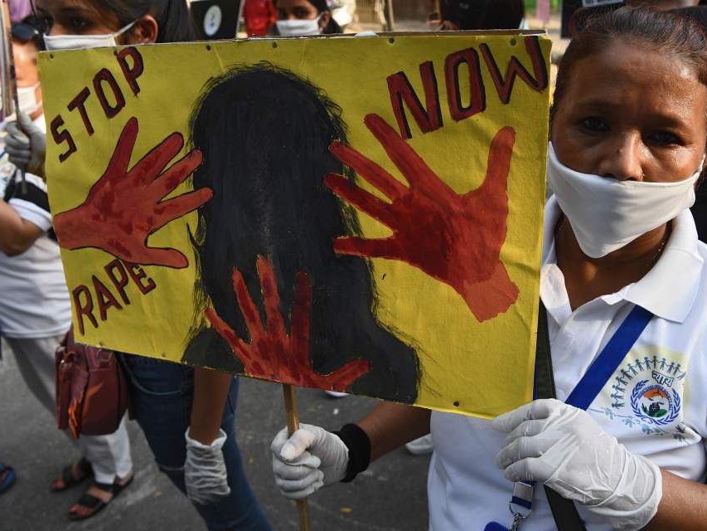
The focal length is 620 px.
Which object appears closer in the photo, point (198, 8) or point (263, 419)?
point (198, 8)

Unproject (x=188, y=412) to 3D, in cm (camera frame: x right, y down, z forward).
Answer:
(-50, 44, 189)

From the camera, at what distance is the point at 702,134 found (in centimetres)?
107

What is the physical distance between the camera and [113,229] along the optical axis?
1318 mm

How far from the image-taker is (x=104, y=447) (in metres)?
2.82

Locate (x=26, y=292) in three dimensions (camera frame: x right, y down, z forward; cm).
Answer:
(-136, 11, 261)

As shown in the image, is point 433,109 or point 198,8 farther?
point 198,8

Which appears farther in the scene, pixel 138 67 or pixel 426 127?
pixel 138 67

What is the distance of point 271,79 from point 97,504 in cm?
248

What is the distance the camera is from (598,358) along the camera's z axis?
1085 millimetres

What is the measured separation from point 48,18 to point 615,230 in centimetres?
155

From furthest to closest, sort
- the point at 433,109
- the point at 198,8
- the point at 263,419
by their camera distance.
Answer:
the point at 263,419, the point at 198,8, the point at 433,109

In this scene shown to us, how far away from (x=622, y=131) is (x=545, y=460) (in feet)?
1.83

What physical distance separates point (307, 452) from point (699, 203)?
6.05ft

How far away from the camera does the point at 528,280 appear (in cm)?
101

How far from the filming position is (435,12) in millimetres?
5065

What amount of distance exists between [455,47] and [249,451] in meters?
2.64

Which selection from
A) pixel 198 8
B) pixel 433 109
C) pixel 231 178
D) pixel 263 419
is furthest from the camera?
pixel 263 419

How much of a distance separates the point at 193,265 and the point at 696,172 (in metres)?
0.96

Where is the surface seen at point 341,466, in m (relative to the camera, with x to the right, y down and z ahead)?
(-0.03, 0.46, 1.43)

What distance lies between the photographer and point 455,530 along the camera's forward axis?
1242mm

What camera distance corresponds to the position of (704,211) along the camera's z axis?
2353mm

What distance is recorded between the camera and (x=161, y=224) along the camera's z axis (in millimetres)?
1271
